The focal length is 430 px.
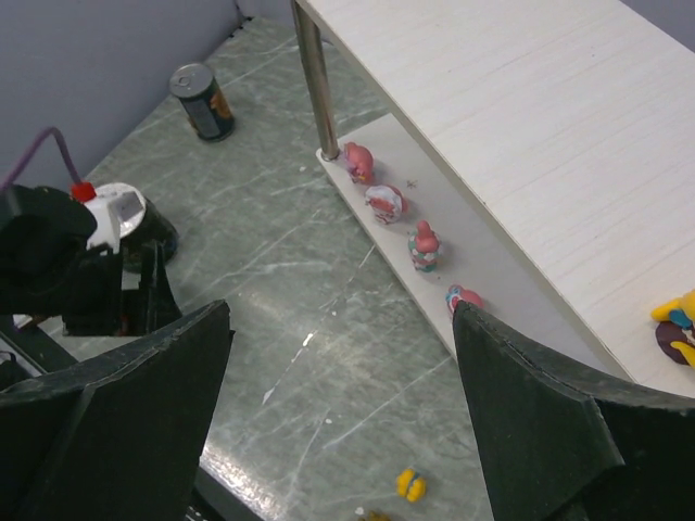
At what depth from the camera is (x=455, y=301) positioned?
1.560 ft

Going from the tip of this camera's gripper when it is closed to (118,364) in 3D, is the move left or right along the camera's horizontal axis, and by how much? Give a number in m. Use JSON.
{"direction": "left", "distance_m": 0.044}

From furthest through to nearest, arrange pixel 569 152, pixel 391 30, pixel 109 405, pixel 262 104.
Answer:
pixel 262 104 → pixel 391 30 → pixel 569 152 → pixel 109 405

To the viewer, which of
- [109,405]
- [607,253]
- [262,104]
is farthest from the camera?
[262,104]

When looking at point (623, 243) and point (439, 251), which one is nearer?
point (623, 243)

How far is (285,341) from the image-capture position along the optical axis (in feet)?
1.94

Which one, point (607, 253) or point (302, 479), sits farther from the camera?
point (302, 479)

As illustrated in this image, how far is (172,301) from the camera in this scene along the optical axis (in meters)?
0.49

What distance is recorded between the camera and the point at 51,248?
1.170 feet

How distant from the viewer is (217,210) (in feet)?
2.27

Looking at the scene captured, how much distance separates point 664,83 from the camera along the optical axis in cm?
28.8

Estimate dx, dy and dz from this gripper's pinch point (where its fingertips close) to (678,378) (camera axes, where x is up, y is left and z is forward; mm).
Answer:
(-41, -165, 60)

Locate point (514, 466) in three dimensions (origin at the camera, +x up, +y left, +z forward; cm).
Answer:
(-4.4, -3.4, 9.0)

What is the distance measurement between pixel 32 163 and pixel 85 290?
0.42 m

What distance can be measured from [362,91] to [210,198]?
0.33 meters

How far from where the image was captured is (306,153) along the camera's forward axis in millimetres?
726

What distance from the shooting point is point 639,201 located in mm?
252

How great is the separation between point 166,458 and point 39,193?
34.1 centimetres

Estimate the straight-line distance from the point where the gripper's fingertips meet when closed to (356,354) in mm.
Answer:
440

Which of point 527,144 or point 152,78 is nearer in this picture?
point 527,144

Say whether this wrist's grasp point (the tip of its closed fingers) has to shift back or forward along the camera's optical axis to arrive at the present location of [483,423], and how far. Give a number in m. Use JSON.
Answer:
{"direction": "back", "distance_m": 0.037}

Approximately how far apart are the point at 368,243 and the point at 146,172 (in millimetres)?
415

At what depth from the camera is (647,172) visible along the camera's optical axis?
0.853 ft

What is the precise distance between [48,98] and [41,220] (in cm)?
45.1

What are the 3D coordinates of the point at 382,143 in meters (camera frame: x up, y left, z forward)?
(0.171, -0.041, 0.639)

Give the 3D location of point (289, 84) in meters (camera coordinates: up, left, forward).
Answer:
(0.327, 0.124, 0.798)

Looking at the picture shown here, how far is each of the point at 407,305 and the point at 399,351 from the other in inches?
2.58
